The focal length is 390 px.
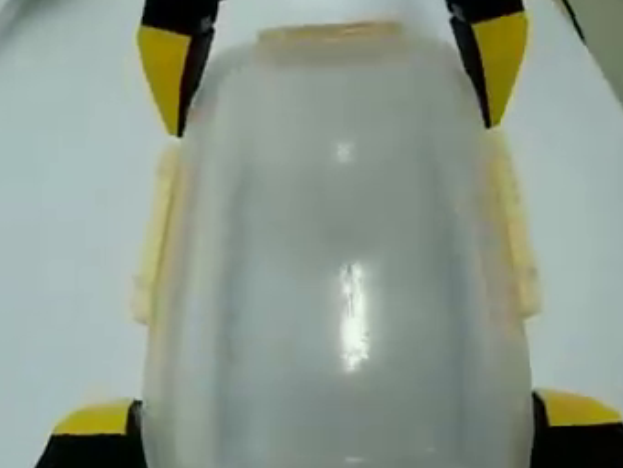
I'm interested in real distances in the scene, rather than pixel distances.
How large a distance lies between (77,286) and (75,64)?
0.708 ft

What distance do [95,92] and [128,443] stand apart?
27.1 centimetres

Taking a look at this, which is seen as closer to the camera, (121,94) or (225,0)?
(121,94)

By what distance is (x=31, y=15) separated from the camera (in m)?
0.36

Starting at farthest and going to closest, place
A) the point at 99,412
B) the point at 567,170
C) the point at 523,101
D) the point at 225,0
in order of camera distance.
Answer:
1. the point at 225,0
2. the point at 523,101
3. the point at 567,170
4. the point at 99,412

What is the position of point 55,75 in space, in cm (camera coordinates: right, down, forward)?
(-23.9, -14.2, 27.9)

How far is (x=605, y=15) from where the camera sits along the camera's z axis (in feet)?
4.57

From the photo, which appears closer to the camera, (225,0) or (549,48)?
(549,48)

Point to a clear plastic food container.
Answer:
(340, 284)

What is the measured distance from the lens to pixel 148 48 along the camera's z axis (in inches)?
4.64

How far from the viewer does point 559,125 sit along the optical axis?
19.9cm

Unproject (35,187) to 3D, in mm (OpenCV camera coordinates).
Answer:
(-200, -32, 226)

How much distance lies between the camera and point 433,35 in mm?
239

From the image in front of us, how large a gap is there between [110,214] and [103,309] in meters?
0.06

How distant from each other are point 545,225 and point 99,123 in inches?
11.49

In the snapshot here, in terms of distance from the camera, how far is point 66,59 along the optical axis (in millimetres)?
286

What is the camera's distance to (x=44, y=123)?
0.25m

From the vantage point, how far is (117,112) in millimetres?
242
